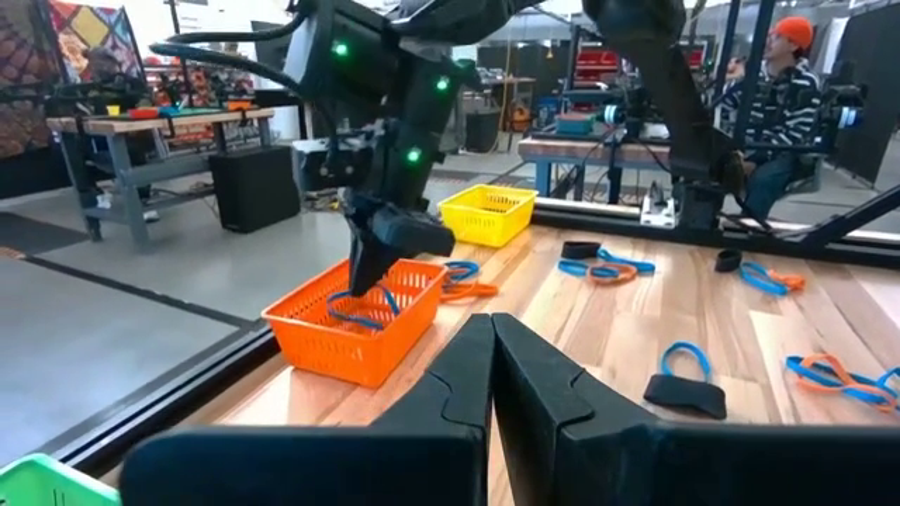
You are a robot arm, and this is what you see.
### What does the arm have to do, in the gripper's frame, to bring its fingertips to the orange basket near column 332, row 346?
Left: 10.5 cm, down: 13.2 cm and forward: 21.3 cm.

### What side-to-side motion aligns the claw with the green basket near column 38, row 482?
Left: 21.9 cm.

### Along the gripper's forward direction, how far do the fingertips have left to the green basket near column 38, row 482?
7.8 cm.

### My hand camera: how far up or down to the green basket near column 38, row 482 from my aim?
Down: 12.9 cm.

